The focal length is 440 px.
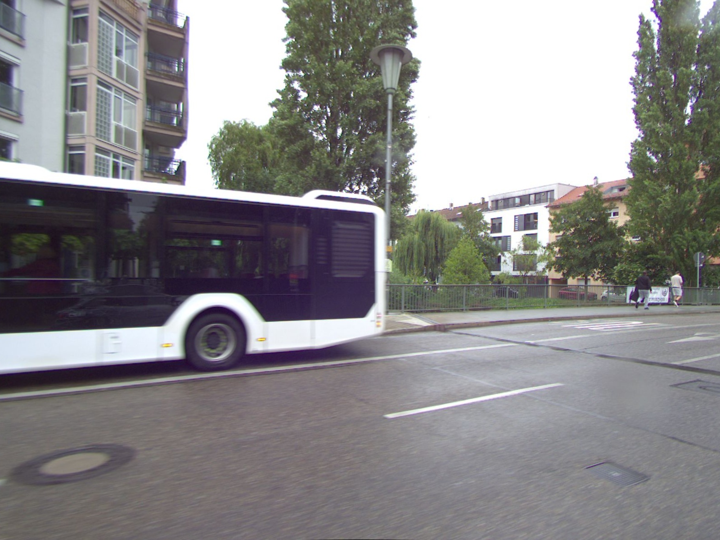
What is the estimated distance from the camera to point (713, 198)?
1369 inches

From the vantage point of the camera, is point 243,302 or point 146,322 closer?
point 146,322

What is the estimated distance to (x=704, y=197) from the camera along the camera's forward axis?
34.6m

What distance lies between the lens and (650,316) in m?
15.2

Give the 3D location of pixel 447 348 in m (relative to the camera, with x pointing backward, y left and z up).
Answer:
(-8.89, -1.76, -1.51)

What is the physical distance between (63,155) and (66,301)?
1568cm

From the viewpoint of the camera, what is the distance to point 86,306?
633cm

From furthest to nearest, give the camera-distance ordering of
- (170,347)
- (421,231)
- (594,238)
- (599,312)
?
1. (421,231)
2. (594,238)
3. (599,312)
4. (170,347)

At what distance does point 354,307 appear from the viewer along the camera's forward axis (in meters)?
8.47

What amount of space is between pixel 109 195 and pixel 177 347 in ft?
7.82

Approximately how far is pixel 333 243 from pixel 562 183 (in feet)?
204

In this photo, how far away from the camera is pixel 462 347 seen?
8.93 metres

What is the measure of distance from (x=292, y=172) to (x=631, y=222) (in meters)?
31.6

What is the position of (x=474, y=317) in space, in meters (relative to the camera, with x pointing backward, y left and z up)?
(-13.86, -3.61, -1.44)

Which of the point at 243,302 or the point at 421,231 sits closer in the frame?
the point at 243,302

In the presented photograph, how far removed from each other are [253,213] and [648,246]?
135 feet

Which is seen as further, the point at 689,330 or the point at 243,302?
the point at 689,330

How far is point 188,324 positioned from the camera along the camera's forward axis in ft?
23.0

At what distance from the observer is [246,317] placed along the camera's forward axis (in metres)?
7.54

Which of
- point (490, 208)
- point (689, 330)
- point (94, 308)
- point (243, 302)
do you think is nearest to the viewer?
point (94, 308)

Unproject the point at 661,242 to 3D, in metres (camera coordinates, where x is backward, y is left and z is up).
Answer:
(-37.09, -25.37, 2.19)

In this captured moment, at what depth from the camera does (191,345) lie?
7063 mm

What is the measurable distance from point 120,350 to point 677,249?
4050cm
